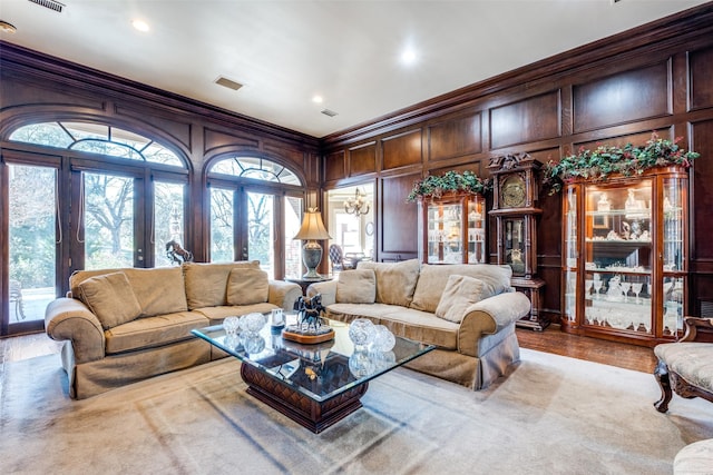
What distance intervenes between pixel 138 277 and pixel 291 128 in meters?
4.09

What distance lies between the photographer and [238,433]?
1.93 metres

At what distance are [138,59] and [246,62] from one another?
4.08 feet

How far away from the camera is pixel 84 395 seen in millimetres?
2385

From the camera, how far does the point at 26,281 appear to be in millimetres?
4012

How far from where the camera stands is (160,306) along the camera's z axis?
3.17m

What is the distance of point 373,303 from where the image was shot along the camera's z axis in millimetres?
3662

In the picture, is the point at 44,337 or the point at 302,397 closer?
the point at 302,397

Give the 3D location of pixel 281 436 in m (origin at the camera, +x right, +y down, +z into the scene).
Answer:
(-0.42, 1.12, 1.89)

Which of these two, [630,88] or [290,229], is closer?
[630,88]

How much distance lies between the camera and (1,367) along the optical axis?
297 centimetres

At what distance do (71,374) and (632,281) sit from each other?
5.15 metres

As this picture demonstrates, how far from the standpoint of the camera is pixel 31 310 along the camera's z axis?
4.07 meters

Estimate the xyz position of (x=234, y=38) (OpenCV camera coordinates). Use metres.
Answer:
(-1.28, -2.08, 3.52)

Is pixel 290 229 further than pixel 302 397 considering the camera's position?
Yes

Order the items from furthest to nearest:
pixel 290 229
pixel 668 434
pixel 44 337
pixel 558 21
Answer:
pixel 290 229 → pixel 44 337 → pixel 558 21 → pixel 668 434

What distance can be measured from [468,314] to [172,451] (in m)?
2.02

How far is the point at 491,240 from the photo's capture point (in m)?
4.72

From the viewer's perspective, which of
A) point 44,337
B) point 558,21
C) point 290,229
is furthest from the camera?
point 290,229

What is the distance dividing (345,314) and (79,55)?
4248 millimetres

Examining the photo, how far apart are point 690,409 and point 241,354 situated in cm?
289

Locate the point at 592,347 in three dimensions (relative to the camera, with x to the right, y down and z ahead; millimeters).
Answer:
(2403, 1125, 3434)

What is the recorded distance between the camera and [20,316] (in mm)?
4000
